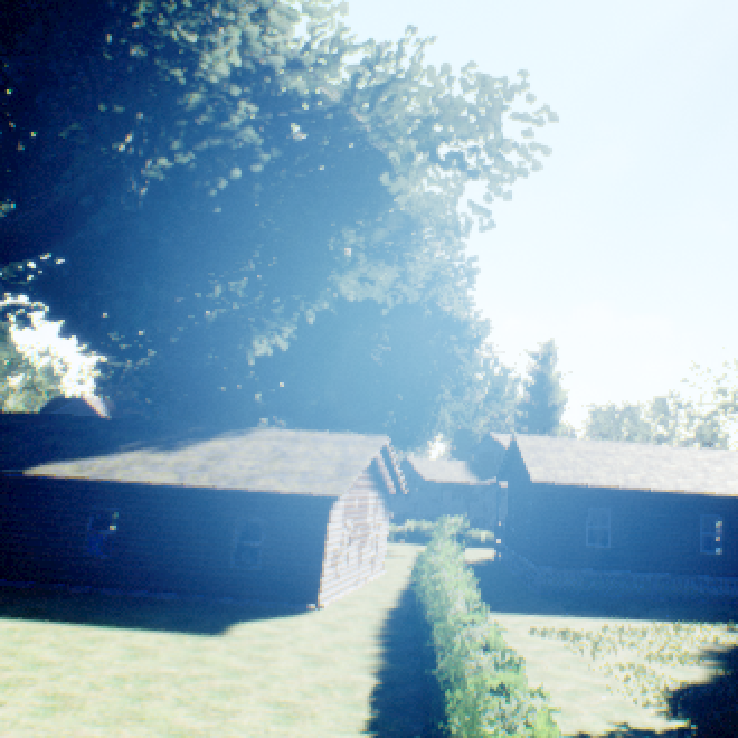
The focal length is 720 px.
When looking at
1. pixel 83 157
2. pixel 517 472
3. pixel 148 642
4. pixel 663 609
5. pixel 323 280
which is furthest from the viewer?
pixel 517 472

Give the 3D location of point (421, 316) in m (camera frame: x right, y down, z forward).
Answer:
(3.59, -3.54, 46.08)

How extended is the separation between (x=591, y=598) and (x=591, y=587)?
3.72m

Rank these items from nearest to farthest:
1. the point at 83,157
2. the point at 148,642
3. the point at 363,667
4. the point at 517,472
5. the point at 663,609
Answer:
the point at 83,157, the point at 363,667, the point at 148,642, the point at 663,609, the point at 517,472

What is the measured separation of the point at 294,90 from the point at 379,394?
31.8 meters

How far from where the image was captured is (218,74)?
47.8ft

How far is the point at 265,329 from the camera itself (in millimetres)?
25234

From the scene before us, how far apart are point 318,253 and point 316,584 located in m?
10.6

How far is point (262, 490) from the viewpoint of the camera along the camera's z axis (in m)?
24.6

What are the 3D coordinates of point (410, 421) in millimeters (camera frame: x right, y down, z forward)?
(3435, 3593, 54349)

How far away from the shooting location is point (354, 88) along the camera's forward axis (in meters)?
19.1

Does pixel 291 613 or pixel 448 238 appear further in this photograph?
pixel 291 613

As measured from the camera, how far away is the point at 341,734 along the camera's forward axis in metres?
13.5

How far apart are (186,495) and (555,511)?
48.4 ft

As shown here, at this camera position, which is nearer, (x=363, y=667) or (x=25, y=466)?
(x=363, y=667)

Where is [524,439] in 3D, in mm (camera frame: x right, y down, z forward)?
(7881, 3374, 35582)

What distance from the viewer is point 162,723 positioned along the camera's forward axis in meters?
13.9

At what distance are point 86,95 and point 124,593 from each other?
1730 cm

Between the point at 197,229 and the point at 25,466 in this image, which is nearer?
the point at 197,229

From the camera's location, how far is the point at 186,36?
13.7m

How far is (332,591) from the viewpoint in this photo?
2625 centimetres

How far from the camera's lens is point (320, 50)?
19890 millimetres

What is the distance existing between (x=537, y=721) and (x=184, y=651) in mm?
12902
